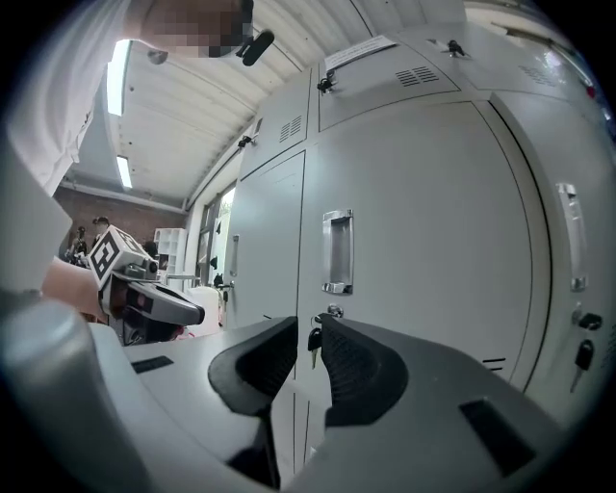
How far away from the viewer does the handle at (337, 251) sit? 186 millimetres
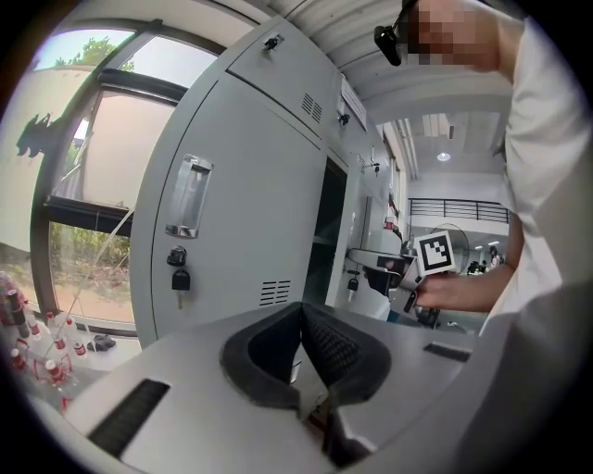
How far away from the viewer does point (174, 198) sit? 139 millimetres
